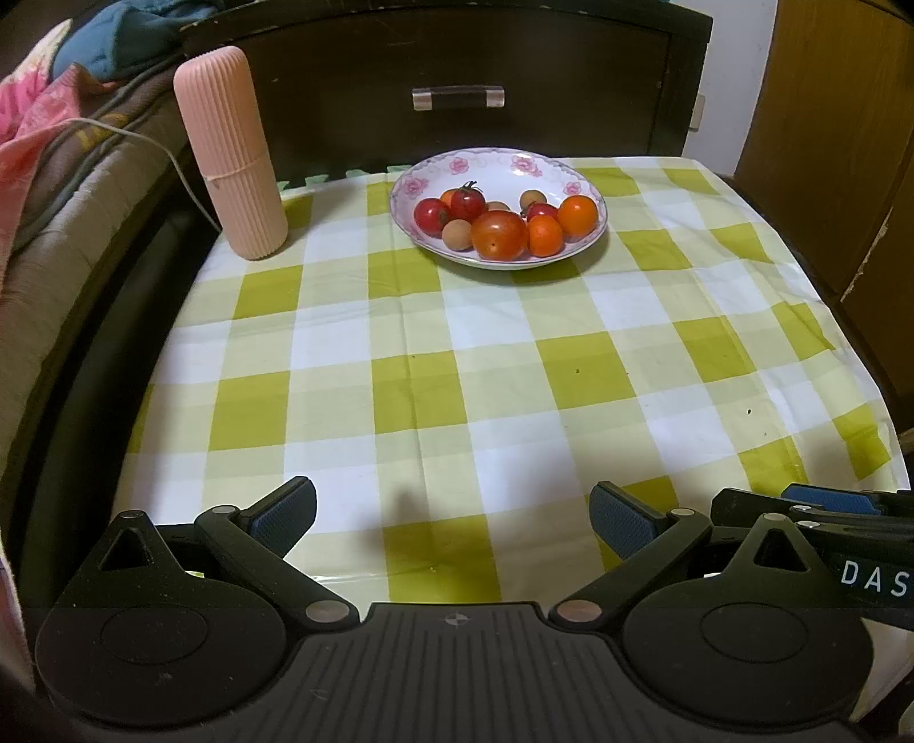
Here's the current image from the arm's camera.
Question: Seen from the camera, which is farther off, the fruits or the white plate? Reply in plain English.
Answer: The farther one is the white plate.

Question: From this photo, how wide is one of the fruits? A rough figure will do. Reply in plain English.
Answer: I'd put it at 0.04 meters.

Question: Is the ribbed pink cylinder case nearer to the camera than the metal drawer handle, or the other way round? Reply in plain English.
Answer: That would be the ribbed pink cylinder case.

